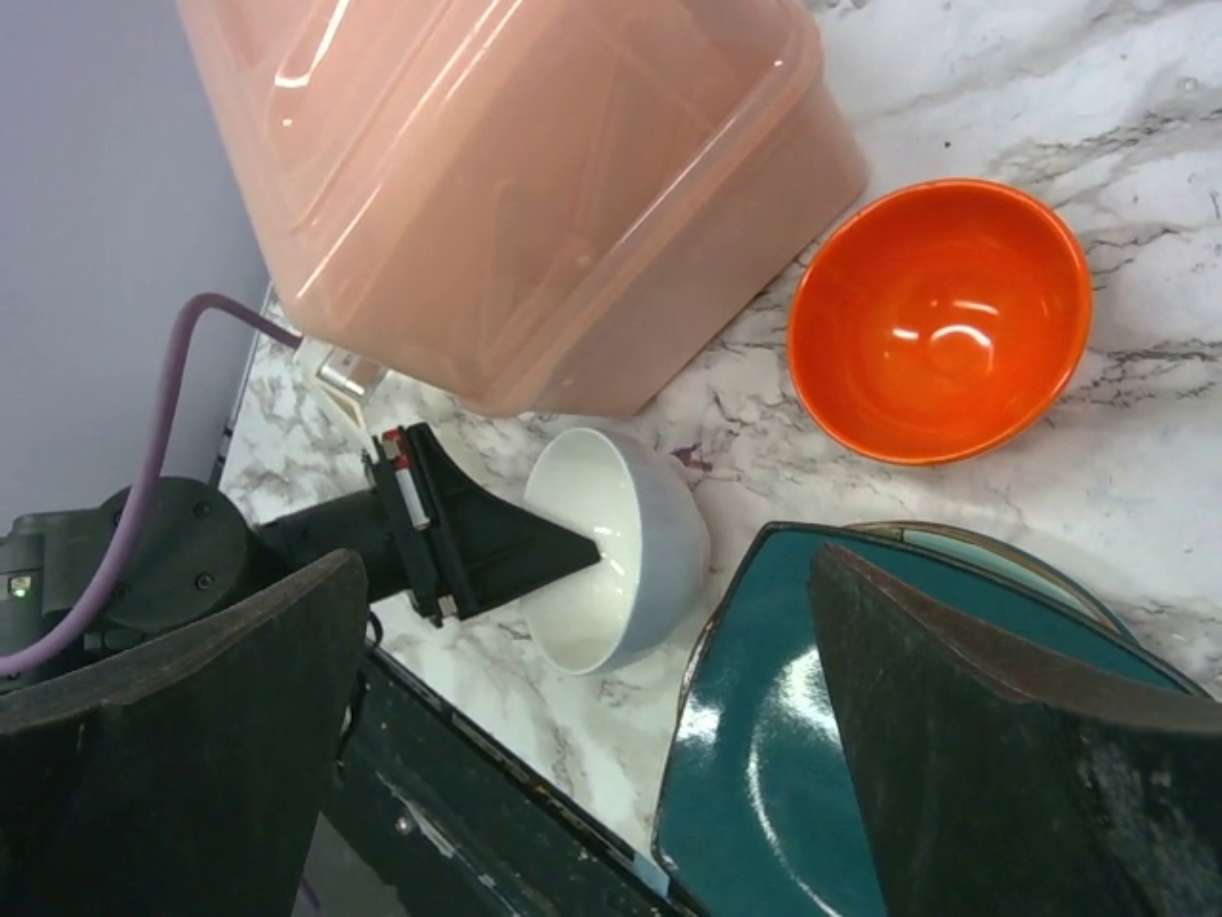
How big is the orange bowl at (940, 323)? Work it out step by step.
Real size ≈ 10.9 cm
Edges: (791, 321), (1089, 321)
Apparent size = 1089 - 791 = 298 px
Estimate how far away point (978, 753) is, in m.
0.078
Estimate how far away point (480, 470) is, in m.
0.510
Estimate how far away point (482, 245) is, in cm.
27.7
